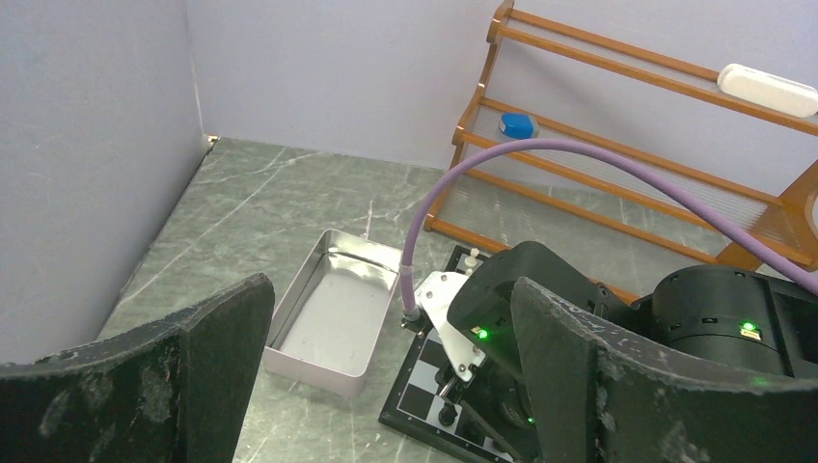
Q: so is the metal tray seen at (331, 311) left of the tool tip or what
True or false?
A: True.
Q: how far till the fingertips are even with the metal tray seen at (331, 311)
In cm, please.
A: 17.4
